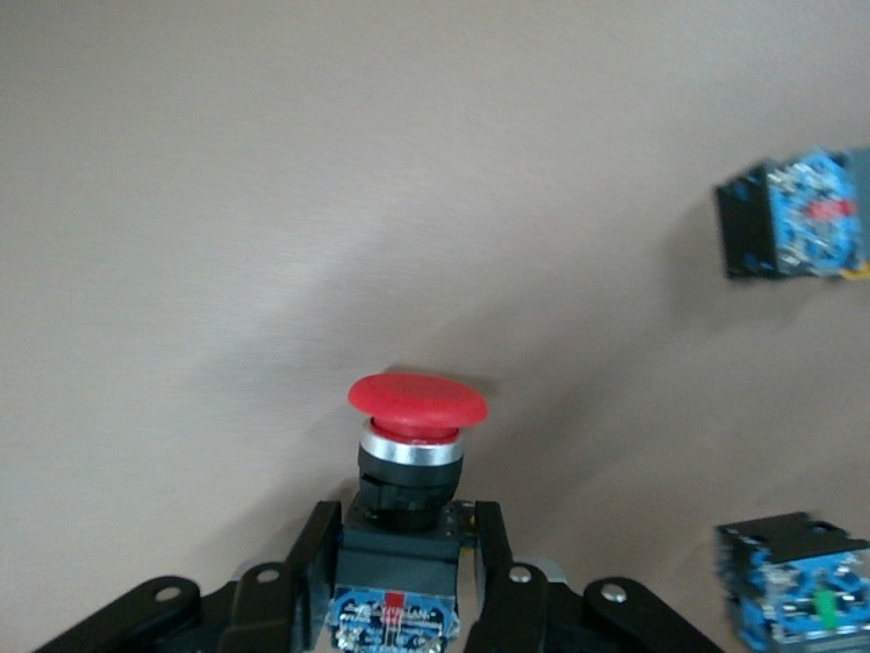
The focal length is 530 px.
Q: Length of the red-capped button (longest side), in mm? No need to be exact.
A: 38 millimetres
